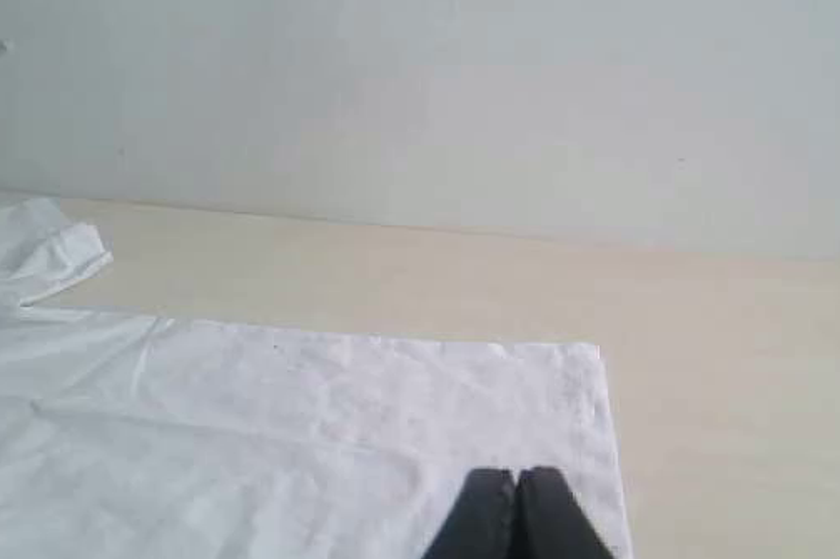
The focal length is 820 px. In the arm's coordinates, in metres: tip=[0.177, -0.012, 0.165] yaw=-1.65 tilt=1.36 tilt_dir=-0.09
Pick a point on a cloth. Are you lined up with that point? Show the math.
Cloth: at (211, 494)
Going straight down, the gripper lands: below the picture
Error right in the picture ≈ -0.135 m
Error up in the picture ≈ 0.209 m
Picture right, in the arm's axes = (cos(yaw), sin(yaw)) = (cos(-1.65), sin(-1.65)) = (-0.079, -0.997)
Picture up, in the arm's axes = (-sin(yaw), cos(yaw)) = (0.997, -0.079)
Move = error right × picture right + error up × picture up = -0.135 × (-0.079, -0.997) + 0.209 × (0.997, -0.079) = (0.219, 0.118) m
Target = tip + move = (0.177, -0.012) + (0.219, 0.118) = (0.396, 0.106) m
Length of the move = √(0.219² + 0.118²) = 0.249 m
Lined up (within 0.02 m)? 0.249 ≥ 0.02, so no
